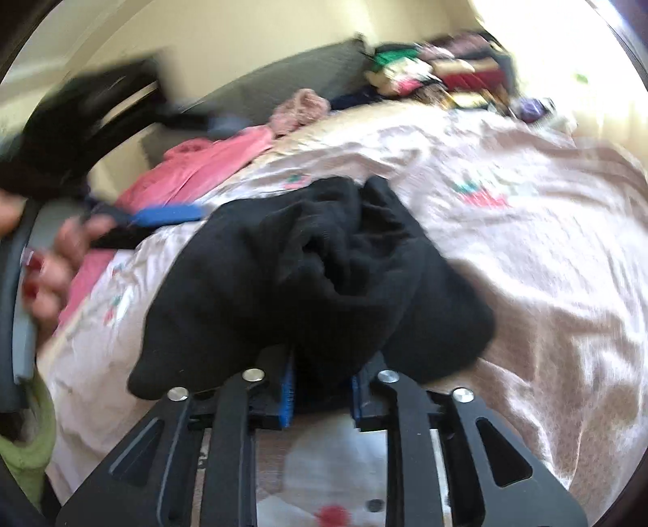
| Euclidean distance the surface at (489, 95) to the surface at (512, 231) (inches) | 64.9 |
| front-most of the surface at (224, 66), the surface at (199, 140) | surface at (199, 140) |
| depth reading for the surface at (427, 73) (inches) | 43.2 |
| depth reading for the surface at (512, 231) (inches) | 5.9 |
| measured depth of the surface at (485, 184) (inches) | 8.6 |
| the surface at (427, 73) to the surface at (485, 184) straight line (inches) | 58.8 |
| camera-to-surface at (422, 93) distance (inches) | 44.1 |
